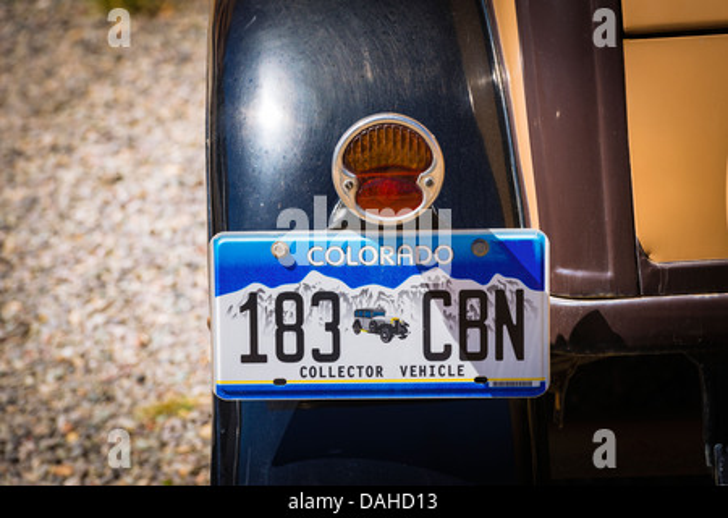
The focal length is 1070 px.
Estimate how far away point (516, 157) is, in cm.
102.7
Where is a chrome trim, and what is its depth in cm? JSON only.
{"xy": [423, 178], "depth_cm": 97.7}
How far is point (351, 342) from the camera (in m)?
0.97
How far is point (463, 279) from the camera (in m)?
0.96
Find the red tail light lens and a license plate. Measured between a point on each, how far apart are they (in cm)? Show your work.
Red tail light lens: at (387, 169), depth ≈ 97.5 cm
License plate: at (380, 314), depth ≈ 96.3 cm
Gap in the image plane ≈ 13.3 cm
Depth gap = 97.5 - 96.3 = 1.2 cm
Total distance = √(gap in the image plane² + depth gap²) = √(13.3² + 1.2²) = 13.4 cm
